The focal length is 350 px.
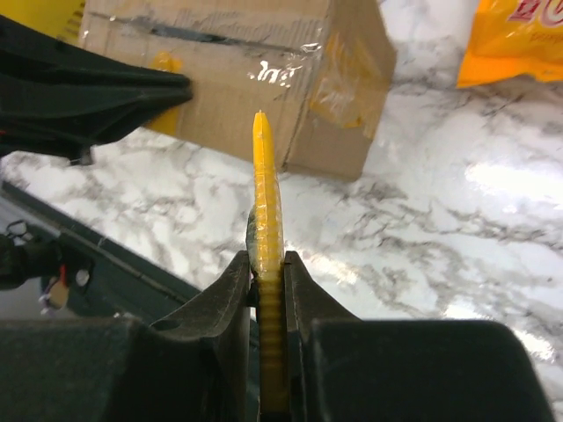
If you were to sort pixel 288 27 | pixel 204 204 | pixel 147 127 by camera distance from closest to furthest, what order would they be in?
pixel 288 27
pixel 147 127
pixel 204 204

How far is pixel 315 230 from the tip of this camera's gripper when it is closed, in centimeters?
26.6

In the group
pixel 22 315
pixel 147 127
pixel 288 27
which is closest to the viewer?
pixel 288 27

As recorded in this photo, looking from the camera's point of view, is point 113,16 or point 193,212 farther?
point 193,212

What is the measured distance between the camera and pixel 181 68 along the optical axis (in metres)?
0.267

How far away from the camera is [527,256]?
317mm

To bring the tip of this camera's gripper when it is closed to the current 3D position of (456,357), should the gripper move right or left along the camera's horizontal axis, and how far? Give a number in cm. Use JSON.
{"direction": "right", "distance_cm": 2.3}

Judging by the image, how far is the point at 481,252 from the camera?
0.334 metres

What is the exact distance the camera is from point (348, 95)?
0.276 metres

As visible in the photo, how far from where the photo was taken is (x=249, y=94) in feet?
0.786

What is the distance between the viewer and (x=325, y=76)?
0.755 ft

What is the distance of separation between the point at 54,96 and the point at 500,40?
0.329 m

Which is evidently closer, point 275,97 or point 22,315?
point 275,97

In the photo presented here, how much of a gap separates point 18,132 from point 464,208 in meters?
0.371

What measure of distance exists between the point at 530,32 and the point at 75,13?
49.9 centimetres

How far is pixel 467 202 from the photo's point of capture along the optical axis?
0.339 m

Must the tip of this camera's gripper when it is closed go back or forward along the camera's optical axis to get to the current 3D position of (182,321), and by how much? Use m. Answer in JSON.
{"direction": "back", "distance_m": 0.072}

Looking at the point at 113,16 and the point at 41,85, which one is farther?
the point at 113,16

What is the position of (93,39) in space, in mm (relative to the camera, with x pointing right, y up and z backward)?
(-175, 160, -315)

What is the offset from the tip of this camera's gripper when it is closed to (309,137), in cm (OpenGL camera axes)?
(2.4, 7.2, -9.1)

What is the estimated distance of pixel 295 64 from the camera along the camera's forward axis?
22.4cm

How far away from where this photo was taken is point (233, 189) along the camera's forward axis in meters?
0.463

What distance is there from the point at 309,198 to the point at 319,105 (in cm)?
18.6

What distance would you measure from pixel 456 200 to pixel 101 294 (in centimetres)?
56.6

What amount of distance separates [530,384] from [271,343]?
88 mm

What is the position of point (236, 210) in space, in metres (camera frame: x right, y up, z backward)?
(-0.064, 0.003, -0.462)

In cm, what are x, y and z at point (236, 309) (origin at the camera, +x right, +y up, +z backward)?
(-1.2, -2.4, -8.7)
